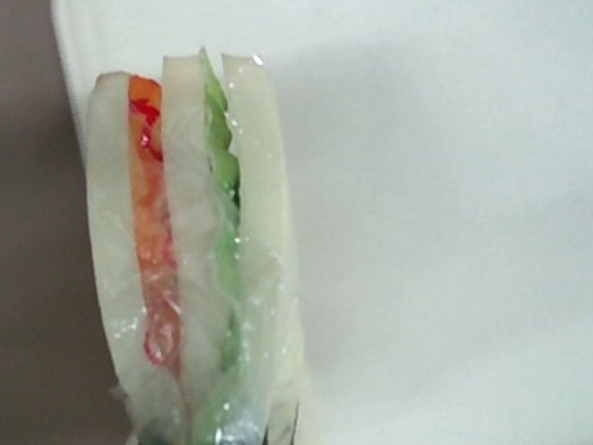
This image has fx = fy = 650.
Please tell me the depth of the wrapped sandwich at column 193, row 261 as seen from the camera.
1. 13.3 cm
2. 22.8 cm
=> 1
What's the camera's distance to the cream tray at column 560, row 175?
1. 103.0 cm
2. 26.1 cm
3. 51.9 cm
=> 2
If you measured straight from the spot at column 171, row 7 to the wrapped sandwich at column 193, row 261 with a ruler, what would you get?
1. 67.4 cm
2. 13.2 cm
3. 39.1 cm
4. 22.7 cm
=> 2
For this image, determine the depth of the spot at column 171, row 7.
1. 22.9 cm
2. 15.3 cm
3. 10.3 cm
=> 1
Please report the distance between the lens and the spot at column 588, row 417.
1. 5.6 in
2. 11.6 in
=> 2
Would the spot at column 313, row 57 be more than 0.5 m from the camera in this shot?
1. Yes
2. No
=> 2
